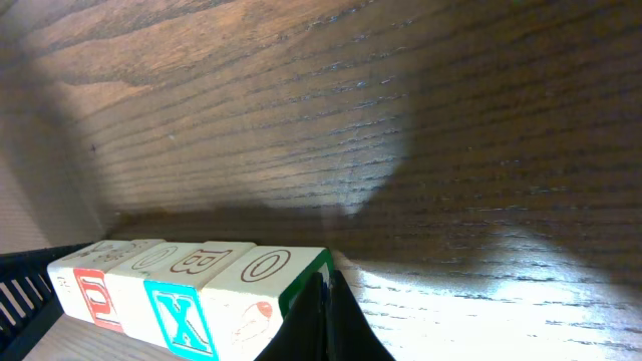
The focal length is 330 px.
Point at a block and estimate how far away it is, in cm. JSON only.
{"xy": [248, 296], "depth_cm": 8.9}
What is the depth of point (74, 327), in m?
0.26
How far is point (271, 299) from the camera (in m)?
0.09
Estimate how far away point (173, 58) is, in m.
0.12
